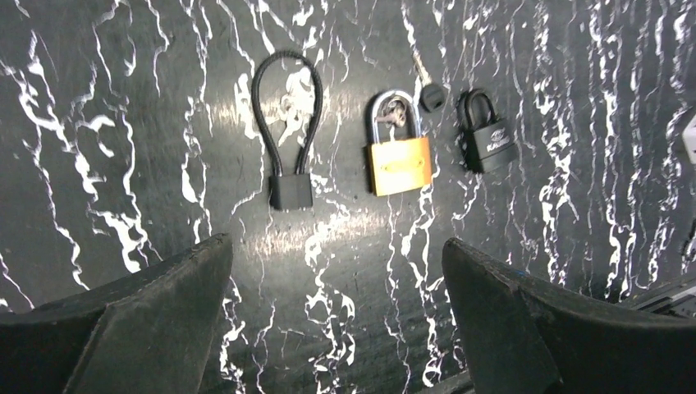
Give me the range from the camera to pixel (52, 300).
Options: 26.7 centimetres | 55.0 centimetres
26.7 centimetres
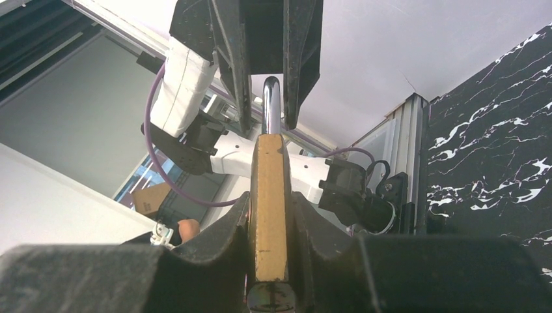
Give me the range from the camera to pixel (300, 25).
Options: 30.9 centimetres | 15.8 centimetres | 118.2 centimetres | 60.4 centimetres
15.8 centimetres
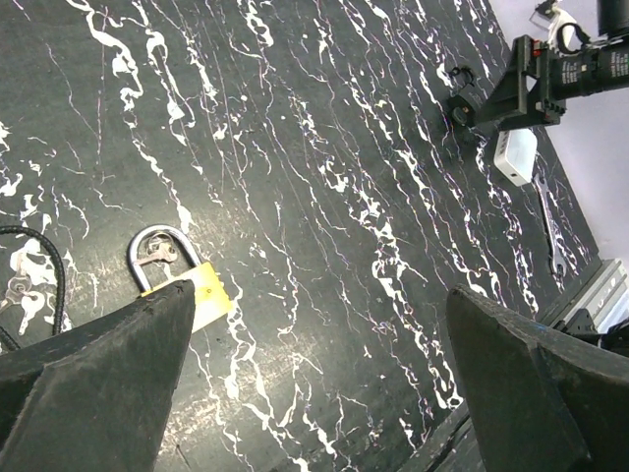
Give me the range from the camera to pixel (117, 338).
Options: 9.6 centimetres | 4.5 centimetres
9.6 centimetres
